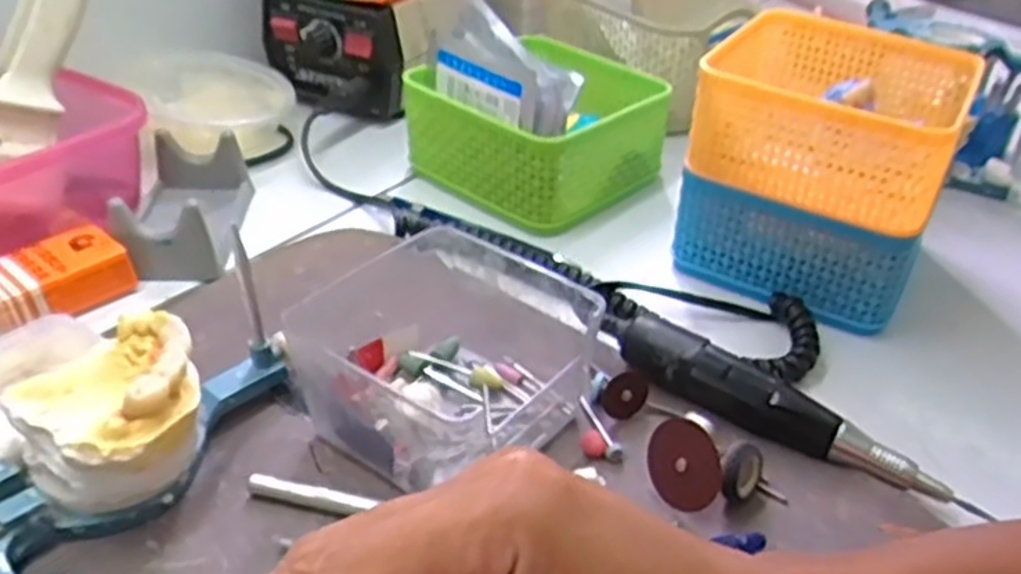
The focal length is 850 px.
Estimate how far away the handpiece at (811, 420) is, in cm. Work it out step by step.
Edge pixels: (604, 324), (994, 518)
Physical size ≈ 19.4 cm
Size in the image = √((994 − 604)² + (518 − 324)²) = 436 px
Distance from the camera = focal length × physical size / size in the image = 850 × 19.4 / 436 = 37.8 cm
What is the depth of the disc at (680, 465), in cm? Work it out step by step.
Edge pixels: (684, 417), (684, 512)
Physical size ≈ 3.8 cm
Size in the image = 512 − 417 = 95 px
Distance from the camera = focal length × physical size / size in the image = 850 × 3.8 / 95 = 34.0 cm
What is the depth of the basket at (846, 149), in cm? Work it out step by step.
Edge pixels: (697, 78), (956, 153)
Physical size ≈ 14.9 cm
Size in the image = √((956 − 697)² + (153 − 78)²) = 270 px
Distance from the camera = focal length × physical size / size in the image = 850 × 14.9 / 270 = 46.9 cm
